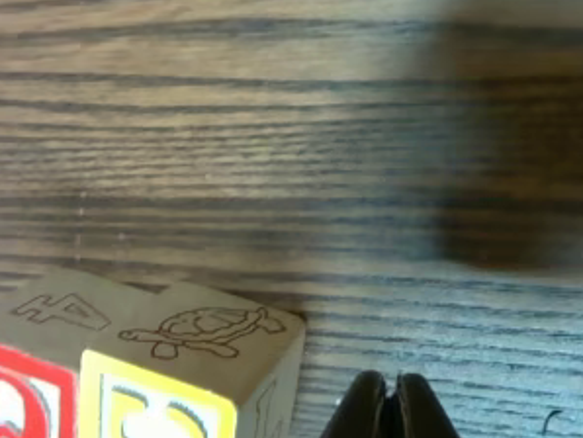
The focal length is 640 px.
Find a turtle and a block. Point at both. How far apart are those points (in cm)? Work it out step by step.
Turtle: at (204, 327), depth ≈ 12.0 cm
Block: at (12, 350), depth ≈ 11.4 cm
Difference across the image ≈ 3.3 cm
Depth difference = 12.0 − 11.4 = 0.6 cm
Total distance = √(difference across the image² + depth difference²) = √(3.3² + 0.6²) = 3.4 cm
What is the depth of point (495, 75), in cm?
10.8
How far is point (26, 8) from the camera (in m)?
0.129
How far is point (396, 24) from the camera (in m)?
0.111
